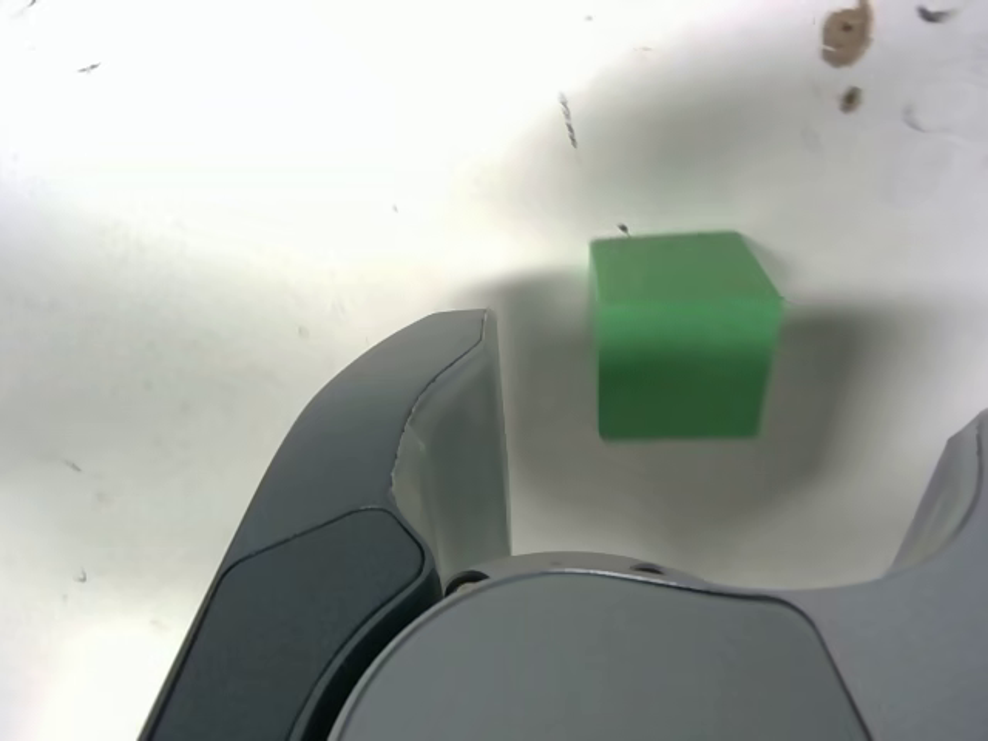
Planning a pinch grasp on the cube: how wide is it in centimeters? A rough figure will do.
4

